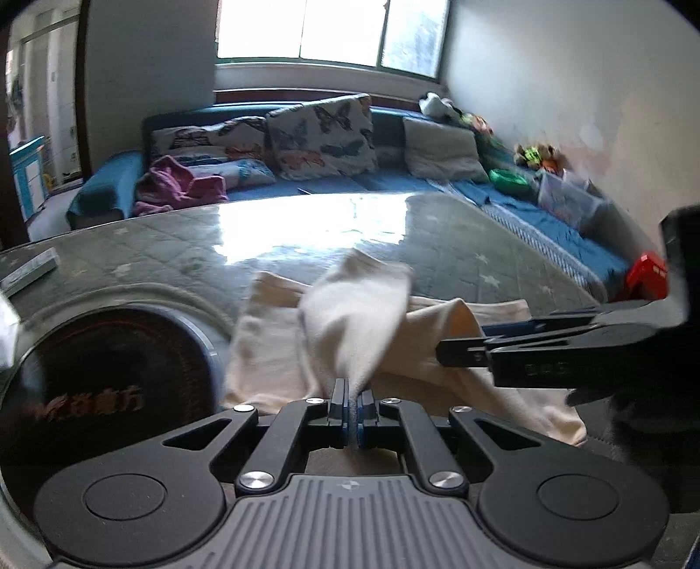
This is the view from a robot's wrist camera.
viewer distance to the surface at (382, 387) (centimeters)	22
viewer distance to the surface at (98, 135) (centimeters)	118
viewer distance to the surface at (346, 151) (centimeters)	166
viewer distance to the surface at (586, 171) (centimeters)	156
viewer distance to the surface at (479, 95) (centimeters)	214
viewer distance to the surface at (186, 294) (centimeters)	29
